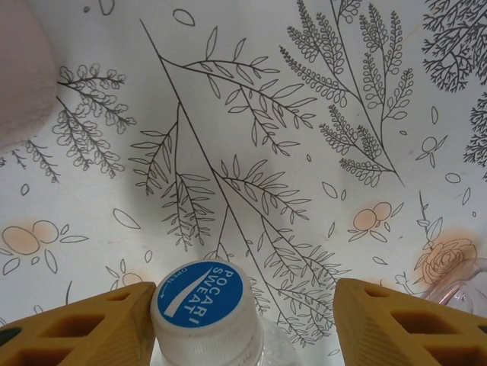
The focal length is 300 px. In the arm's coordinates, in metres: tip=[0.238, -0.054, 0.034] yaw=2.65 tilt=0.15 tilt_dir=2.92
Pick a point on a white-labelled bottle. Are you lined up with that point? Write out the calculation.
White-labelled bottle: pixel (208, 324)
Spot straight below the gripper: (246, 294)
Error right in the image ≈ -0.011 m
Error up in the image ≈ 0.006 m, after correcting for the viewing angle (in raw pixels, the point is below the landing spot)
Image right, in the arm's axes = (cos(yaw), sin(yaw)) = (cos(2.65), sin(2.65)) = (-0.882, 0.472)
Image up, in the arm's axes = (-sin(yaw), cos(yaw)) = (-0.472, -0.882)
Move = error right × image right + error up × image up = -0.011 × (-0.882, 0.472) + 0.006 × (-0.472, -0.882) = (0.007, -0.010) m
Goal = tip + move = (0.238, -0.054) + (0.007, -0.010) = (0.245, -0.064) m
Length of the move = √(0.007² + (-0.010)²) = 0.012 m
Lined up (within 0.02 m)? 0.012 < 0.02, so yes
